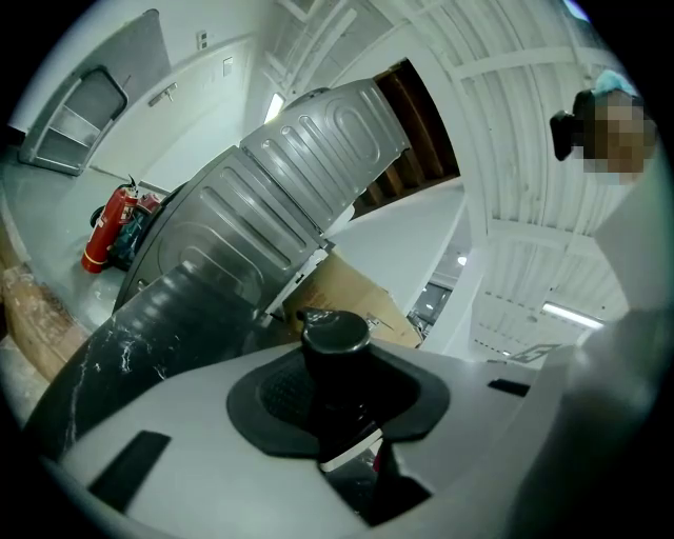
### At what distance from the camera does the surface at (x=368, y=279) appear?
0.64 meters

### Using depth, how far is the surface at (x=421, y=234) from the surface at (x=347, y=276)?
1.08 meters

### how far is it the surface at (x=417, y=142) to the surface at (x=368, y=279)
1.63 meters

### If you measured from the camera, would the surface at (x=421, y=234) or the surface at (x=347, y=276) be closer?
the surface at (x=347, y=276)

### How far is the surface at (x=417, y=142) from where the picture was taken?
1.28 meters

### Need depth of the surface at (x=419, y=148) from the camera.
1.33 meters

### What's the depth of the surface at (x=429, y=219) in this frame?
1.43 meters

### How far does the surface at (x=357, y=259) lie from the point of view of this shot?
1.73 meters

